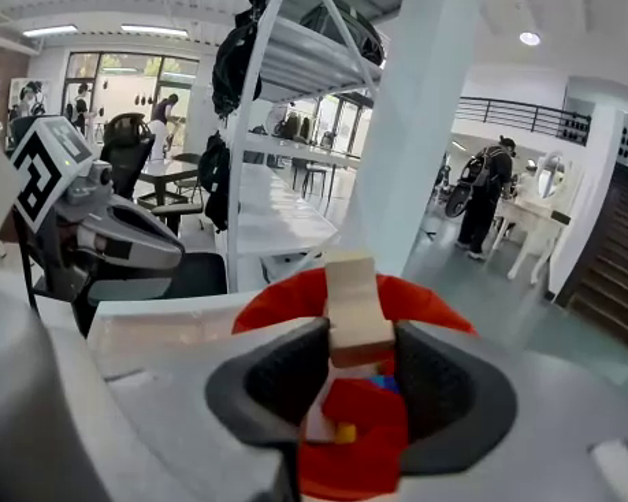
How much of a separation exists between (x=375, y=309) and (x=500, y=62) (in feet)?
23.01

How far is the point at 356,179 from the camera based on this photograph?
765 mm

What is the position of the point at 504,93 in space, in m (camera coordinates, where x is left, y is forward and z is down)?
(-4.658, 2.832, -3.942)

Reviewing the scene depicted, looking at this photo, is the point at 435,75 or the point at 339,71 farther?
the point at 339,71

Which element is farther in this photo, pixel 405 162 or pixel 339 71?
pixel 339 71

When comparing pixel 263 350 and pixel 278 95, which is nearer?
pixel 263 350

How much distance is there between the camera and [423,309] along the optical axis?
17.4 centimetres

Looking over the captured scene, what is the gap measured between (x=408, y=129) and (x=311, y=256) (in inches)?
26.55

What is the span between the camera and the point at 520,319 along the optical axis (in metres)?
1.13

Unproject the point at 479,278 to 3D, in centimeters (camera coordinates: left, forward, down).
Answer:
(-160.7, 164.0, 33.2)

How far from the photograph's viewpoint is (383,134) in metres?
0.61

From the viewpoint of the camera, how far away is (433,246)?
7.191 feet

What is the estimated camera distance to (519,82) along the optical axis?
7.838 ft

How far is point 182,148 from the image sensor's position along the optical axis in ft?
11.92

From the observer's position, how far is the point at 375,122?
633 mm

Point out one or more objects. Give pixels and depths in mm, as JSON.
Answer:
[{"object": "pale rectangular wooden toy block", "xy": [350, 289], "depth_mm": 115}]

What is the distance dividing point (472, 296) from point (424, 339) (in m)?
1.88

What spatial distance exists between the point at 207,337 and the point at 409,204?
0.72 metres
